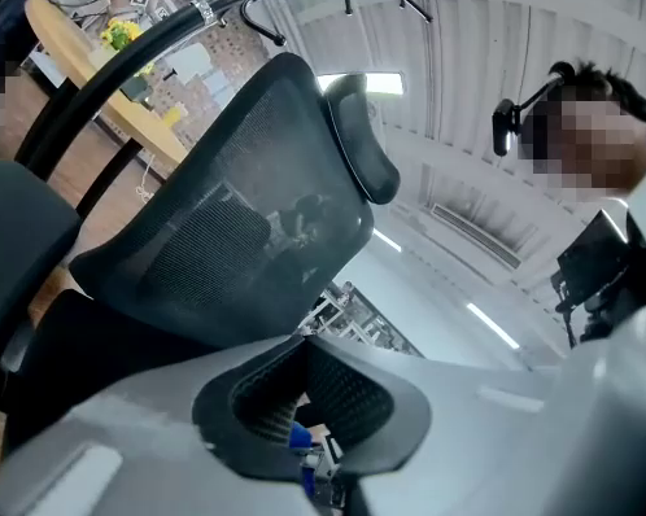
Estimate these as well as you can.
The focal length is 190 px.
| true distance the surface at x=180, y=218 to the surface at x=418, y=253 | 355.4 centimeters |
| the surface at x=448, y=208 vs the surface at x=234, y=140 nearer | The surface at x=234, y=140 |
| the surface at x=180, y=218 camera distance | 20.9 centimeters |
| camera distance difference the surface at x=418, y=253 vs the surface at x=289, y=154 | 297.0 centimeters |
| the surface at x=350, y=279 depth value | 358.4 centimeters |
| the surface at x=201, y=196 z-depth | 21.9 centimeters |
| 3D dist the surface at x=448, y=208 to the surface at x=234, y=140 | 273.0 centimeters |
